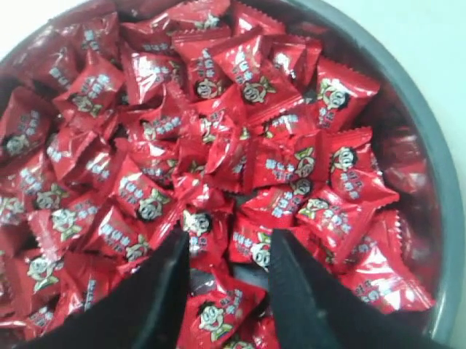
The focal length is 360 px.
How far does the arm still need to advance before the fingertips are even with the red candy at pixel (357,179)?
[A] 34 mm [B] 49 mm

[B]

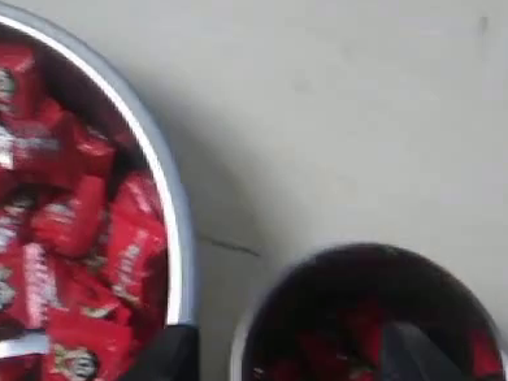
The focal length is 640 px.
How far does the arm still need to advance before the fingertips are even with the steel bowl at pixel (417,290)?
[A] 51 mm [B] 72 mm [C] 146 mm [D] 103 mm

[A]

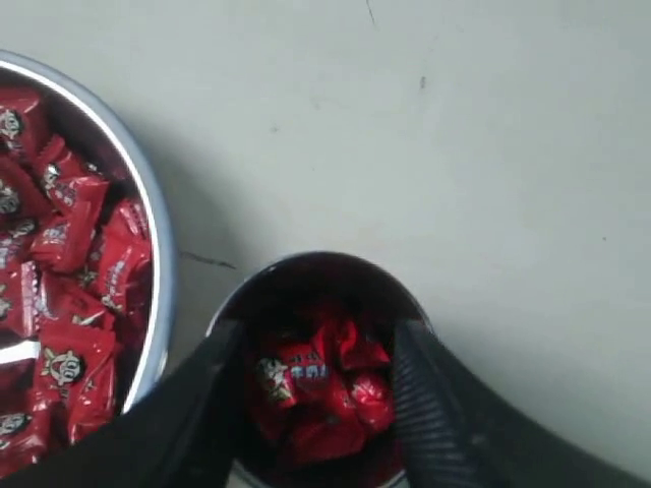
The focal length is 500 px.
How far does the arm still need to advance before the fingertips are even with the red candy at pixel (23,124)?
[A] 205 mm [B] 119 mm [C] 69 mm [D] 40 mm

[B]

